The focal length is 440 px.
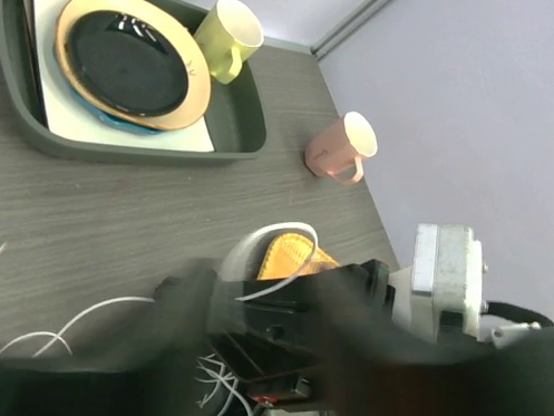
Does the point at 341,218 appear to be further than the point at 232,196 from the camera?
Yes

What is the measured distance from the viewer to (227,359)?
0.888ft

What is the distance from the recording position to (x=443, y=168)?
83.6 centimetres

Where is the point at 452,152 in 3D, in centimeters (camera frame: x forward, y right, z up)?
(82.2, 32.8, 10.4)

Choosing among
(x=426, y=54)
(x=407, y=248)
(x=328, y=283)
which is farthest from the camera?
(x=407, y=248)

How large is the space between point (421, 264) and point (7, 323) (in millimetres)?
390

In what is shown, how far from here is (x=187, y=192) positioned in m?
0.597

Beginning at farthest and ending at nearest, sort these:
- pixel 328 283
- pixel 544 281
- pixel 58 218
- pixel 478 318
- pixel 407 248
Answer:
pixel 407 248
pixel 544 281
pixel 58 218
pixel 478 318
pixel 328 283

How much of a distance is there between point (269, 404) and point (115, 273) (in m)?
0.288

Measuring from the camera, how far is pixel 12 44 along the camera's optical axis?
493mm

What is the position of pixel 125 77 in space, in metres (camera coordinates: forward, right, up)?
(0.529, -0.184, 0.158)

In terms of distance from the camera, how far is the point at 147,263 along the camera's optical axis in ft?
1.700

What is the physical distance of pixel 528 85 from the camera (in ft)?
2.383

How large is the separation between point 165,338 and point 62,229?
0.444 metres

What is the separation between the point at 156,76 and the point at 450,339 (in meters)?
0.495

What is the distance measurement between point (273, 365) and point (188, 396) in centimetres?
17.5

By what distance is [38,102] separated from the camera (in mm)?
481

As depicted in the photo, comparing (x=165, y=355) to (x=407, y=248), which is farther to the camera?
(x=407, y=248)

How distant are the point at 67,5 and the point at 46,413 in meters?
0.576

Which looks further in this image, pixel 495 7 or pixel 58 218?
pixel 495 7

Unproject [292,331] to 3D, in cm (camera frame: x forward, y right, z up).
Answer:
(22.5, 0.8, -6.4)

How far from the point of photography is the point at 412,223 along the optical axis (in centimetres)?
88.7

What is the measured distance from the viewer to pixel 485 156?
782 mm
